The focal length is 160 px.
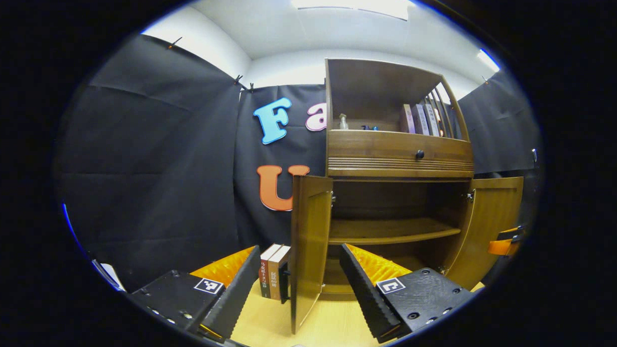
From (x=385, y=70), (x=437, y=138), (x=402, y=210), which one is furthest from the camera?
(x=402, y=210)

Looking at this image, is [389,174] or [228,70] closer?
[389,174]

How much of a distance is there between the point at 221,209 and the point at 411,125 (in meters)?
1.079

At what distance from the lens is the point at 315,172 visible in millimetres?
889

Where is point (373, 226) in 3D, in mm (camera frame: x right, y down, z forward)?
(252, 232, 554)

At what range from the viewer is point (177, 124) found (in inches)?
20.94

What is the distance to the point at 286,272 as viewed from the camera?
438mm

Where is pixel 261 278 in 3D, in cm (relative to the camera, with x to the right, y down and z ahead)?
(-16.1, 41.6, 43.1)

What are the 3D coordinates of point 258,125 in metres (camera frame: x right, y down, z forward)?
(-0.319, -0.352, 0.963)

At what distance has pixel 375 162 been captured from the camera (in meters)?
0.411

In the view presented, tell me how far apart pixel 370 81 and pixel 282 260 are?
2.985 feet

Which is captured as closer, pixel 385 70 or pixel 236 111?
pixel 385 70

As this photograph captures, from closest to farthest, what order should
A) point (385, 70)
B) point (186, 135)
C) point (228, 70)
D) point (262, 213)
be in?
1. point (385, 70)
2. point (186, 135)
3. point (262, 213)
4. point (228, 70)

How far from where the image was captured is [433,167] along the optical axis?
377 millimetres

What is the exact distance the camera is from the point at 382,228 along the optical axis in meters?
0.526

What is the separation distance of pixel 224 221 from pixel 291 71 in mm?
1534

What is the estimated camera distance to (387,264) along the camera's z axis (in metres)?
0.088

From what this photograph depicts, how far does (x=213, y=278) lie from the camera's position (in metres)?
0.068

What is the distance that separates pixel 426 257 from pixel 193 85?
1.591m

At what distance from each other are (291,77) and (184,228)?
59.60 inches

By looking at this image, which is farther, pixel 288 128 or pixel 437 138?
pixel 288 128

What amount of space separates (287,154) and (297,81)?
806 millimetres

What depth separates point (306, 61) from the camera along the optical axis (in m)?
1.273
